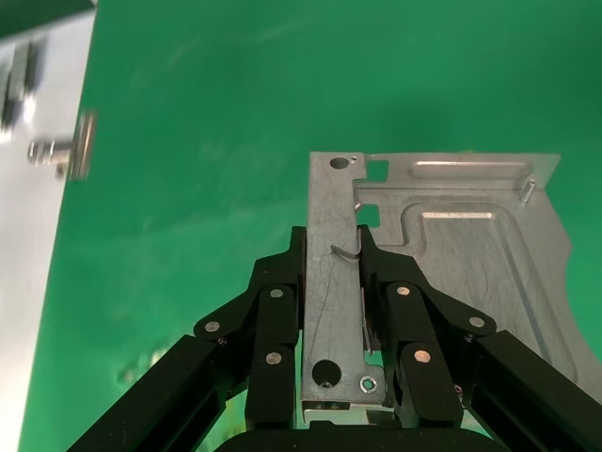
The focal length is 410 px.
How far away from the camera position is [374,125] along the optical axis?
330 mm

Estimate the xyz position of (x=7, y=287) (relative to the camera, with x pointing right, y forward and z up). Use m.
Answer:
(-0.369, 0.509, -0.077)

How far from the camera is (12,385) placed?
18.13 inches

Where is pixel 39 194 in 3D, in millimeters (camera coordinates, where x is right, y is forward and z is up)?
(-350, 544, 42)

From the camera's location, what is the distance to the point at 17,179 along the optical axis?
563 millimetres

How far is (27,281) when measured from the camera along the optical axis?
1.658ft

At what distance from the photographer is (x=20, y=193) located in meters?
0.553

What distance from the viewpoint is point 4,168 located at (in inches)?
22.66

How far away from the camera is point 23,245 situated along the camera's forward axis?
52.5 centimetres

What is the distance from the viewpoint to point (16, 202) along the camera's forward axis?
21.63 inches

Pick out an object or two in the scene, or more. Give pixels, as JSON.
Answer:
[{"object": "plate", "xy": [467, 253]}]
